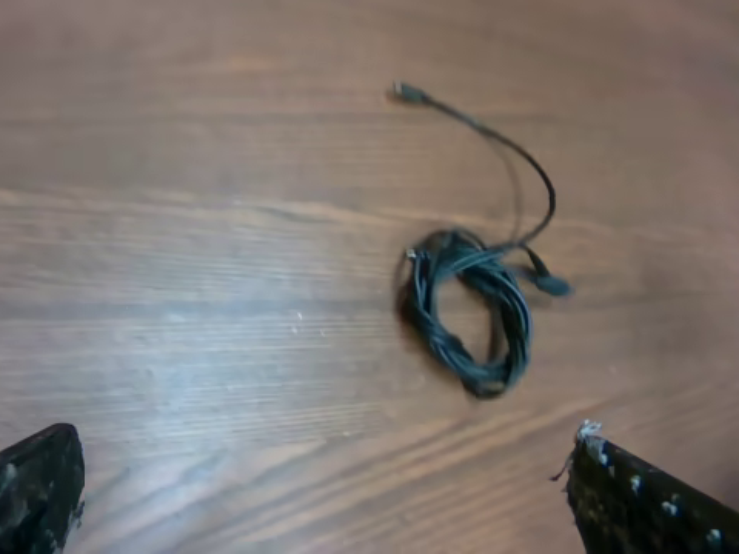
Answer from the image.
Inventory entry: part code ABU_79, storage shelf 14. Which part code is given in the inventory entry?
The part code is ABU_79.
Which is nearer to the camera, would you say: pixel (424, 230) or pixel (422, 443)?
pixel (422, 443)
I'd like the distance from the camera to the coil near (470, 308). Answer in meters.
0.40
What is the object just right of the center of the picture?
It is a dark cable wound into a loop.
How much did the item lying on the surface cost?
The photo can't tell.
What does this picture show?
A coiled dark cable lies on a brown wood-grain surface, with the two dark tips of a gripper showing at the bottom corners.
